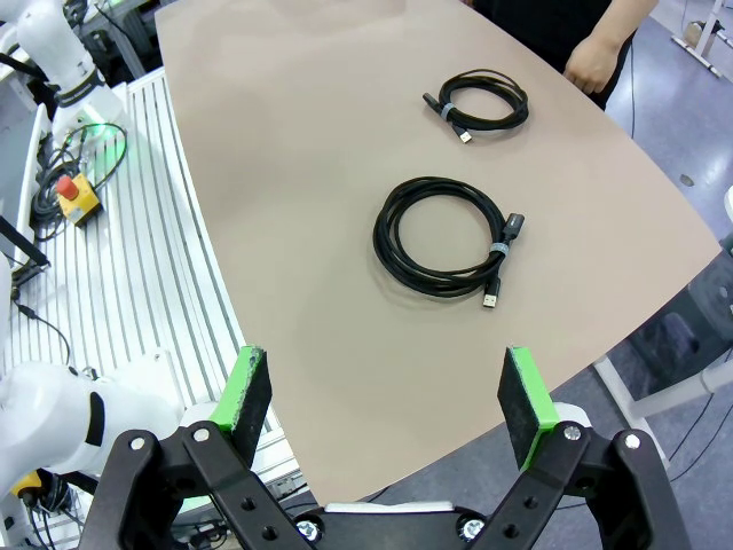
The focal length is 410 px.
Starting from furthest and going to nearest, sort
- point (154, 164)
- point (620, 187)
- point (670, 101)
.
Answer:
point (670, 101) → point (154, 164) → point (620, 187)

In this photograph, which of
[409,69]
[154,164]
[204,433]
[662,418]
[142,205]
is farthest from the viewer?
[662,418]

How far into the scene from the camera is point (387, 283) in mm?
437

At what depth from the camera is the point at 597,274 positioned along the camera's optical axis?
422 millimetres

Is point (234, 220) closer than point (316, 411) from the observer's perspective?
No

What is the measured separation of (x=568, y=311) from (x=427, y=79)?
0.40 metres

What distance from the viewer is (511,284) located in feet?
1.40

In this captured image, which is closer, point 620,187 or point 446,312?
point 446,312

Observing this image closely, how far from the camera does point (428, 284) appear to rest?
41.7 centimetres

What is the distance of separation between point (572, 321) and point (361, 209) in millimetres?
270

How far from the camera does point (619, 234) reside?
17.38 inches

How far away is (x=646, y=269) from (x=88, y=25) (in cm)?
243.5

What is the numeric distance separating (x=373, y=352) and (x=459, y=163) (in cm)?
26.4

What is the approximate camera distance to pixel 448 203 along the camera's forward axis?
47.5 centimetres

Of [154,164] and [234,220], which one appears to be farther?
[154,164]

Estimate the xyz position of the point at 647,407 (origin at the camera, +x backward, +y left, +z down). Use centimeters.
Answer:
(-99.8, -83.3, 36.7)

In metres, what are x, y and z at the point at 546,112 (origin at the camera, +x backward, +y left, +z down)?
(-0.535, -0.263, -0.252)

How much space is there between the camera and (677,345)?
1.00 meters

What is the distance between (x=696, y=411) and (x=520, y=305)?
129.3 centimetres

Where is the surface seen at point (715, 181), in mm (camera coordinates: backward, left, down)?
(-1528, -1771, -523)

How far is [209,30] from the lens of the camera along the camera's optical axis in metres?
0.73

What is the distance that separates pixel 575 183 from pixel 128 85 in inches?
44.18

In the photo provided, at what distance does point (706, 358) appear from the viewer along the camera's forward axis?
0.90 m
